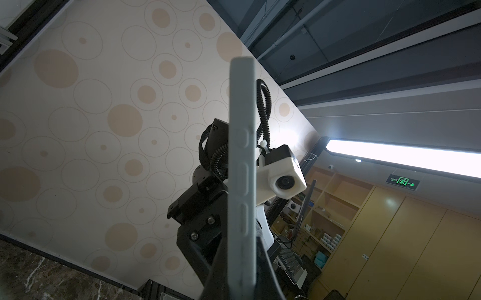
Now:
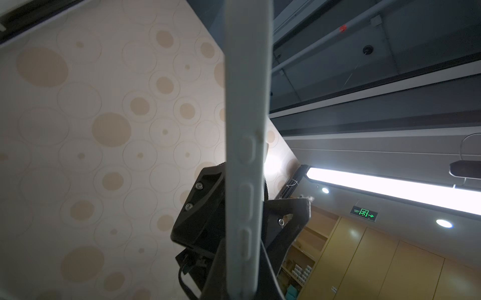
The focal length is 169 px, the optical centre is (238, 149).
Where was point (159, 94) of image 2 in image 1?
[163, 79]
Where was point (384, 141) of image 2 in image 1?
[433, 98]
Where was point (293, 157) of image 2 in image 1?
[312, 129]
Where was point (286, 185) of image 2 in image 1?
[304, 160]
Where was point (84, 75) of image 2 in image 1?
[91, 71]
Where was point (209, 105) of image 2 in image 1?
[215, 84]
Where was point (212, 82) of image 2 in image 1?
[216, 58]
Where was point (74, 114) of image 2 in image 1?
[90, 110]
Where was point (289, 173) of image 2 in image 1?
[307, 147]
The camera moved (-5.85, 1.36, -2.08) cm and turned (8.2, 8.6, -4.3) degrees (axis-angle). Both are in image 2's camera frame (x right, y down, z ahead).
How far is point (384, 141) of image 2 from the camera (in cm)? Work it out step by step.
Match in image 1: (433, 98)
Lens distortion: small
With the camera's turn undone = (433, 98) rotated by (-8.2, -8.6, 4.3) degrees = (381, 140)
Disparity in x = 381 - 384 = -3 px, too small to triangulate
Estimated depth ≈ 173.1 cm
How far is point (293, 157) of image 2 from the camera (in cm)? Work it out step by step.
Match in image 1: (312, 129)
Lens distortion: small
With the camera's turn undone = (312, 129) rotated by (-8.2, -8.6, 4.3) degrees = (283, 158)
Disparity in x = 283 - 293 = -10 px
Pixels from centre = 283 - 238 = 45 px
Depth = (focal length * move right - pixels from centre * move ahead) / disparity = (169 * (-5.85) - 45 * (-2.08)) / (-10) = (-988.65 - (-93.6)) / (-10) = -895.05 / (-10) = 89.5 cm
